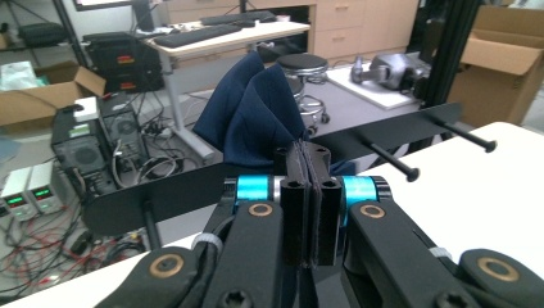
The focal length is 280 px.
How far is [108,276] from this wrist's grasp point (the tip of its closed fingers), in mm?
317

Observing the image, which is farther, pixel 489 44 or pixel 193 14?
pixel 193 14

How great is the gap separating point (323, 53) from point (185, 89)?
5.651 feet

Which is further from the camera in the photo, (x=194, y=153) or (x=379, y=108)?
(x=379, y=108)

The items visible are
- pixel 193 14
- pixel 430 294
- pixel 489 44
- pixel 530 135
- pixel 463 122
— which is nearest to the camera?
pixel 430 294

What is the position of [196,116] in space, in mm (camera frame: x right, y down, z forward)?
(-550, -278, 2035)

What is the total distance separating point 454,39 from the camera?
1.135m

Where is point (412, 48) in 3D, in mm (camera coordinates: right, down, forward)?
(1705, -1289, 3364)

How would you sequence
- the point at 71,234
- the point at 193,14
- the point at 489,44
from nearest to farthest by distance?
the point at 71,234 → the point at 489,44 → the point at 193,14

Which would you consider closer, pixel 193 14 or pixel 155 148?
pixel 155 148

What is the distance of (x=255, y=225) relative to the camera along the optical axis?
66 mm

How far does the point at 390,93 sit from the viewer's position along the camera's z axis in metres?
2.253

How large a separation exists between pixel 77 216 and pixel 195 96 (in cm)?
134.8

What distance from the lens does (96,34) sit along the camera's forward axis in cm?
224.0

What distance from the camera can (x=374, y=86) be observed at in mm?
2377

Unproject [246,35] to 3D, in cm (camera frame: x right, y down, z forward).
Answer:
(-12.3, -57.9, 135.4)

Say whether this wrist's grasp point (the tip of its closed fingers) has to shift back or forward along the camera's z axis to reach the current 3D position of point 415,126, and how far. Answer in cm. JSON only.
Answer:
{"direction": "forward", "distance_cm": 7.8}

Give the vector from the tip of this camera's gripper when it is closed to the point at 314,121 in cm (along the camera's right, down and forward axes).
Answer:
(28.2, -23.2, 179.1)

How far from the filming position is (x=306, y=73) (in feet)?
5.203

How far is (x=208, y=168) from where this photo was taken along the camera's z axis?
0.134m

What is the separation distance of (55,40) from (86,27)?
306 millimetres

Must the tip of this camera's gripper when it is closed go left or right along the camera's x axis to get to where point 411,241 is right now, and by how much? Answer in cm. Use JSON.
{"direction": "right", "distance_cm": 2.1}

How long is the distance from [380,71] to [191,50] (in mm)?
1624

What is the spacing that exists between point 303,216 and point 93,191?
1.435 m

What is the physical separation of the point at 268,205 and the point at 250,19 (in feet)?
5.673

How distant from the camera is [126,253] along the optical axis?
1.100 meters

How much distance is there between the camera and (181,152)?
64.63 inches
